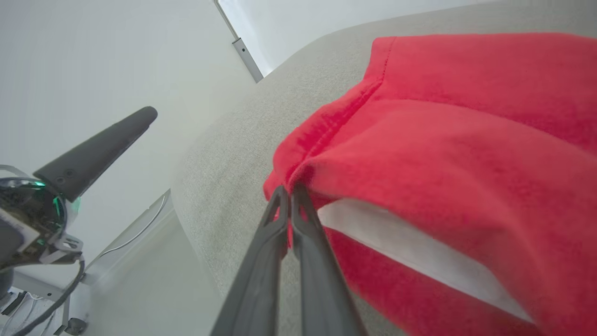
### please estimate depth for the spot at pixel <404, 45>
a: 47.1 cm
b: 33.6 cm
c: 17.1 cm
d: 23.9 cm
c

### What distance separates the spot at pixel <232, 89> from the camera?
a: 514.0 cm
b: 106.7 cm
c: 234.1 cm
d: 1128.3 cm
b

### What's the distance between the spot at pixel <232, 89> and the spot at pixel <78, 184>?
a: 53.9 cm
b: 104.0 cm
c: 27.9 cm
b

### Give the depth of the spot at pixel <78, 184> relative to the camera.
a: 23.0 cm
b: 14.2 cm
b

### How much farther than the spot at pixel <425, 83> is the spot at pixel <357, 17> from the camera?
a: 363.2 cm
b: 44.6 cm
c: 89.7 cm
d: 180.5 cm
b

### how far between the spot at pixel <404, 45> and the spot at pixel <425, 83>
a: 4.4 cm
b: 10.5 cm
c: 6.8 cm
d: 2.8 cm
a

### From this vantage point, how far off is the spot at pixel <242, 82>?
a: 228.6 cm
b: 108.2 cm
b

### Estimate the camera's range to the spot at pixel <255, 73>.
a: 72.6 cm
b: 246.4 cm
c: 109.1 cm
d: 164.0 cm
c

